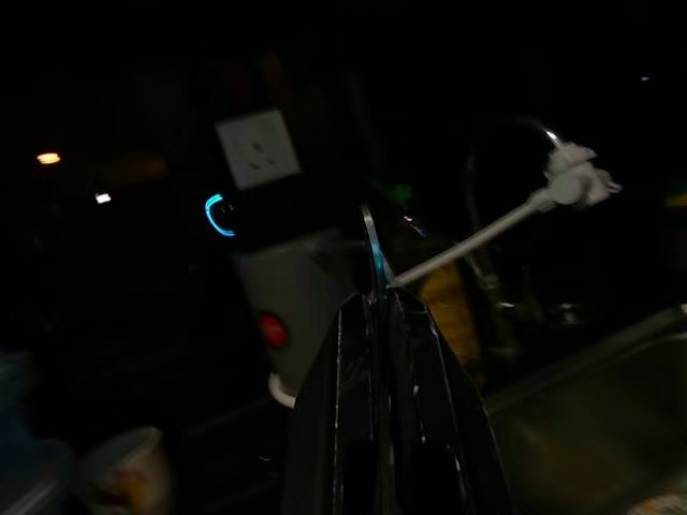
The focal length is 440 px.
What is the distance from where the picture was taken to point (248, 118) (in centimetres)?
54.2

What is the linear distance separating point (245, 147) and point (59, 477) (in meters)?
0.383

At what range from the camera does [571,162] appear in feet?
1.344

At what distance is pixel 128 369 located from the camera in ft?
1.691

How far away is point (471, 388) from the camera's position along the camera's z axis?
73 mm

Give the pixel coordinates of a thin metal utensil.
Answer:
[373, 250]

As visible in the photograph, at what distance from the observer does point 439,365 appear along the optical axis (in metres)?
0.075

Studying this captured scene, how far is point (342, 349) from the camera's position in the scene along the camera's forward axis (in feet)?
0.261

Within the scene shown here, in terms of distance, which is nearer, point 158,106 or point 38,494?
point 38,494

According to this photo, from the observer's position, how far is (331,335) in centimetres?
8.6

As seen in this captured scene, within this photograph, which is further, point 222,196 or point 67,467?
point 222,196

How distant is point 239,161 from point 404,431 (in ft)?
1.688

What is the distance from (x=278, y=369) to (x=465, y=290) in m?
0.235

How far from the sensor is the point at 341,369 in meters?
0.075

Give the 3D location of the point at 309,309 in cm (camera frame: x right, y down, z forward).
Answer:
(-3.8, 5.7, 44.2)

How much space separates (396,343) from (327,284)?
0.360 m

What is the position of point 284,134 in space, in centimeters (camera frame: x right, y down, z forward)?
(-7.9, -15.0, 55.4)

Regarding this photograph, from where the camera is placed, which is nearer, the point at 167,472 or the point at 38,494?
the point at 38,494
